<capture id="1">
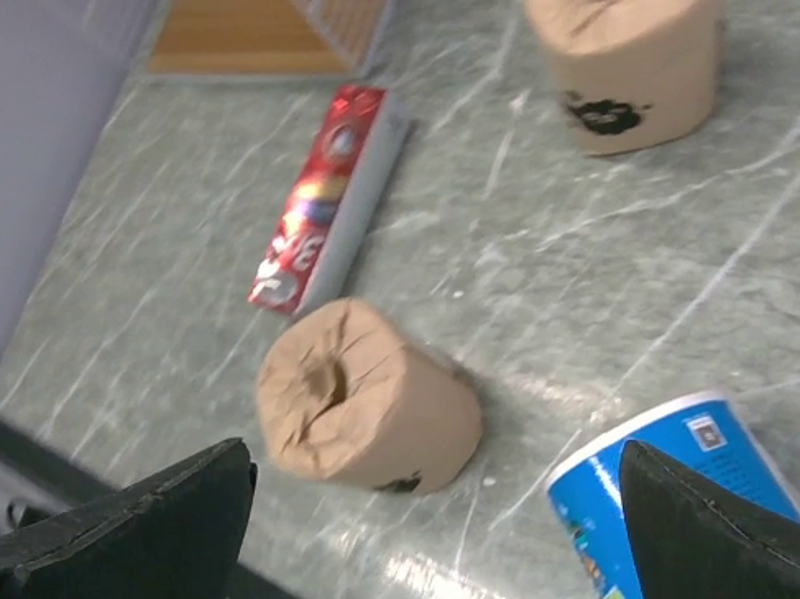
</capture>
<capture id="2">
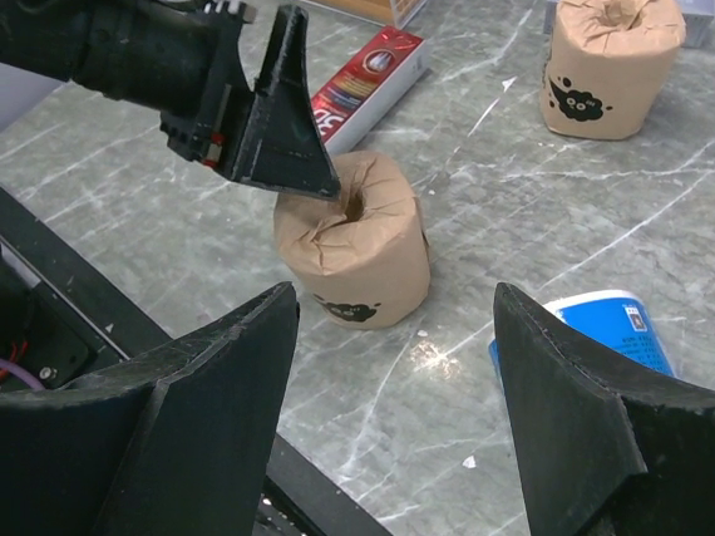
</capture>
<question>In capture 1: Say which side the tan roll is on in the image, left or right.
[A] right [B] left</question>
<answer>A</answer>
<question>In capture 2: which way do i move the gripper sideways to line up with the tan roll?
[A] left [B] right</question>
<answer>B</answer>
